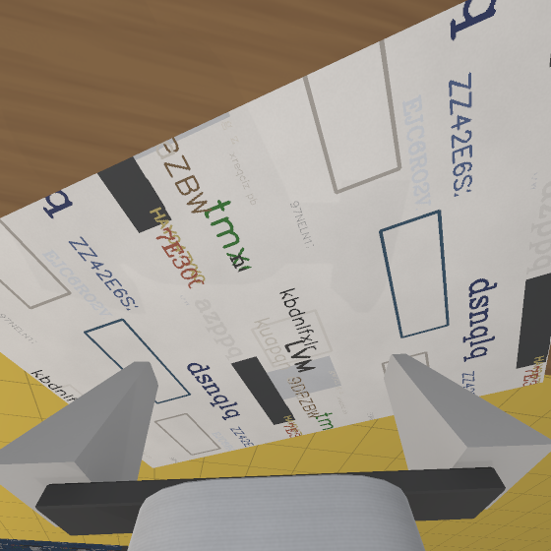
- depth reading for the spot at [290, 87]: 9.5 centimeters
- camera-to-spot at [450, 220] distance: 12.1 centimeters
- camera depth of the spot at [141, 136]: 10.2 centimeters
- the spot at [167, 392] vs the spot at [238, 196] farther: The spot at [167, 392]
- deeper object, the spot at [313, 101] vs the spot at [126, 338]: The spot at [126, 338]
